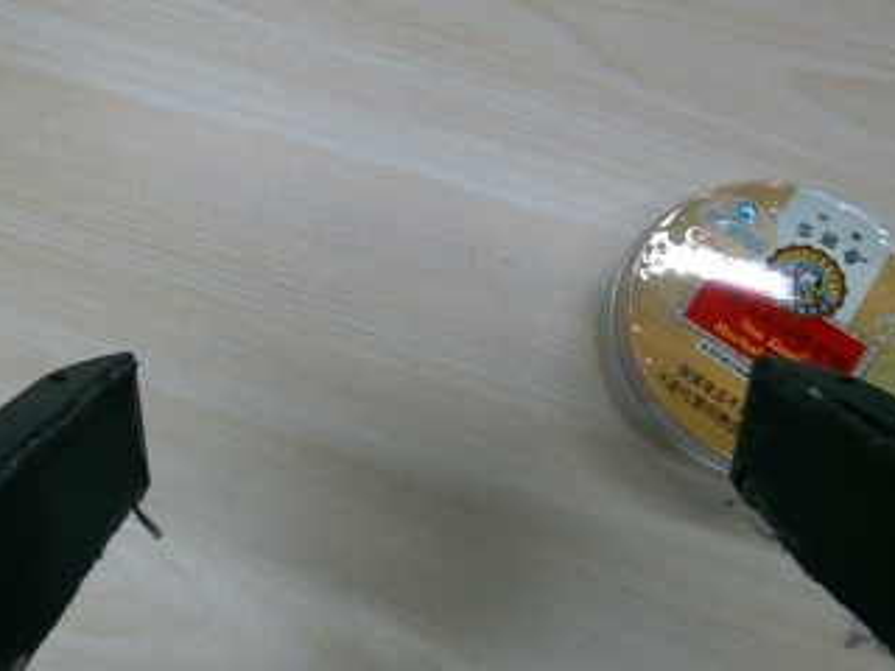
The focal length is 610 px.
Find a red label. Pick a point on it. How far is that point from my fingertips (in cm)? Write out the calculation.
Where the fingertips would meet: pixel (433, 370), depth ≈ 11.2 cm
Red label: pixel (734, 314), depth ≈ 13.6 cm
Ahead = object depth − fingertip depth = 13.6 − 11.2 = 2.4 cm
Right of the fingertips ≈ 7.0 cm
Down from the fingertips ≈ -1.1 cm
Total distance = √(ahead² + right² + down²) = √(2.4² + 7.0² + (-1.1)²) = 7.5 cm
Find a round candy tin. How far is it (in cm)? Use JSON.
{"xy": [767, 272], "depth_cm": 13.9}
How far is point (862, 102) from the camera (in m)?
0.18
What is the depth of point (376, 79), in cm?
18.4
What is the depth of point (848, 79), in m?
0.18
